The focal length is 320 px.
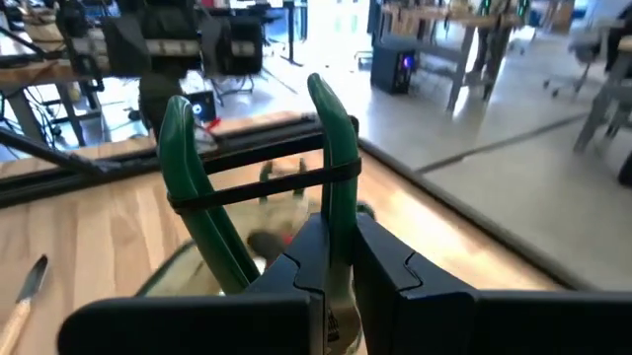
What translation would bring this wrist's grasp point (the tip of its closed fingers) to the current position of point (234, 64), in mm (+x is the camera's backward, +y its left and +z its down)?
(-240, 97, -140)

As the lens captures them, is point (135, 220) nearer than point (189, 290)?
No

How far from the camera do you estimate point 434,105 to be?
3267 mm

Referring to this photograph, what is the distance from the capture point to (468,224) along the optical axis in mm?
508

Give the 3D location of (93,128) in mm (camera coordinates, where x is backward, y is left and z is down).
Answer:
(-2376, 1644, -351)

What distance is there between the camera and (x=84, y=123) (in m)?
2.428

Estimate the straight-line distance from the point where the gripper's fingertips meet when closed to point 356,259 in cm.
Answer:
1.5

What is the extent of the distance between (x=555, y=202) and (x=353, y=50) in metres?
3.394

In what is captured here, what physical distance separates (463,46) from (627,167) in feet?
5.081

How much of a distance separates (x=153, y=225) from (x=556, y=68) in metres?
5.410

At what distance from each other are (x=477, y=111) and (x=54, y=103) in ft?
11.973

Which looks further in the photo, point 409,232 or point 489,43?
point 489,43

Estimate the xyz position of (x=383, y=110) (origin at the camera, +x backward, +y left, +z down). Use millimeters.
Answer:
(-3098, -673, -625)

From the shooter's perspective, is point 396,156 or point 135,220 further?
point 396,156

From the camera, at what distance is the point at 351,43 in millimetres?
4702

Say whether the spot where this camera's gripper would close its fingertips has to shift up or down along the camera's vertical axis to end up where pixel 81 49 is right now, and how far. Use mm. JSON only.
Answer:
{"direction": "up", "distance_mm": 135}

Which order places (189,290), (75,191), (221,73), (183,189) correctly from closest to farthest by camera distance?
(183,189) → (189,290) → (221,73) → (75,191)

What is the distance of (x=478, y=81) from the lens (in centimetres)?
320.4

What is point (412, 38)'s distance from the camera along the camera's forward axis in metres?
3.467

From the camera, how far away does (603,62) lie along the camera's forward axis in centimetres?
313.0

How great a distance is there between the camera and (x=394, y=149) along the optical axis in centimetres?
246.2

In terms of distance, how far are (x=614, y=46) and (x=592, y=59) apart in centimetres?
22.2

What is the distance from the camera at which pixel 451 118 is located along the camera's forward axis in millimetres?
2957

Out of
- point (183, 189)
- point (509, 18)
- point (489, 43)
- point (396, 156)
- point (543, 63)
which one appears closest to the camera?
point (183, 189)

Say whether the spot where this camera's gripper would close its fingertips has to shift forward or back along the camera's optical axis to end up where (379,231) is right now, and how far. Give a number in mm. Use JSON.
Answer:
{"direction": "back", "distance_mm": 18}

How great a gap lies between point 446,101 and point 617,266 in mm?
2158

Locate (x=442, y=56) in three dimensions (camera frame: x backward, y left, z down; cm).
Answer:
(-311.6, -125.9, -116.1)
